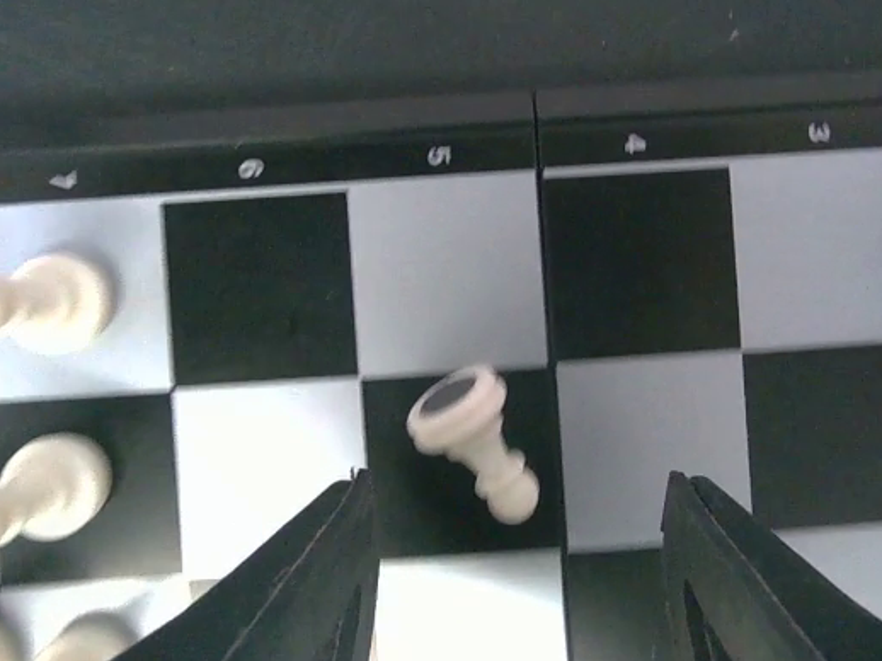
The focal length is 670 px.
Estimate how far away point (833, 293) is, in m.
0.113
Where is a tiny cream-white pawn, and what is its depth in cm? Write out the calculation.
Pixel: (55, 304)
Edges: (37, 258), (37, 351)
Apparent size = 351 - 258 = 93 px
Real size ≈ 1.5 cm
Distance from the camera = focal length × real size / apparent size = 670 × 1.5 / 93 = 10.8 cm
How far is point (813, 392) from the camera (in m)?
0.113
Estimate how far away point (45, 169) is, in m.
0.111
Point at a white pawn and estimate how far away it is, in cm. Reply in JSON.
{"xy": [457, 423], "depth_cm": 10.0}
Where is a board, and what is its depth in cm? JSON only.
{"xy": [724, 297], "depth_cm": 11.2}
